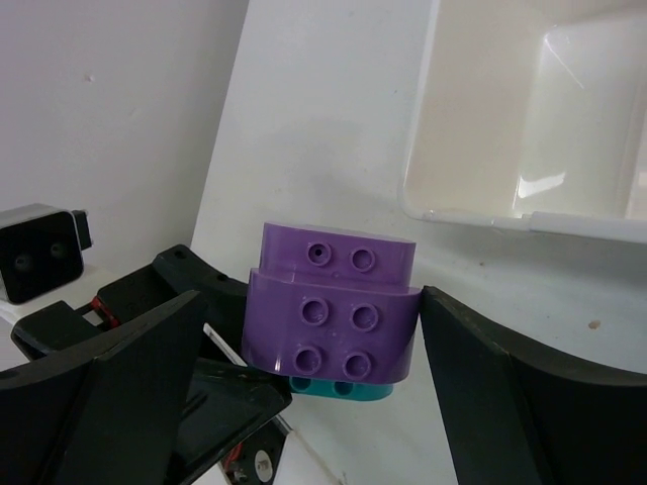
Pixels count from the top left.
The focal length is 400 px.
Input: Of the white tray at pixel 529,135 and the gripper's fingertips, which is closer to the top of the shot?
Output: the white tray at pixel 529,135
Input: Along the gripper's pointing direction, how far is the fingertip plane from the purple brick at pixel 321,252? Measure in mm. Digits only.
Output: 8
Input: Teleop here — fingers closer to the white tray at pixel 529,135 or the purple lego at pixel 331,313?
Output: purple lego
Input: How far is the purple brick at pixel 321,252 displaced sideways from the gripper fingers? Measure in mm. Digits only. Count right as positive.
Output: 4
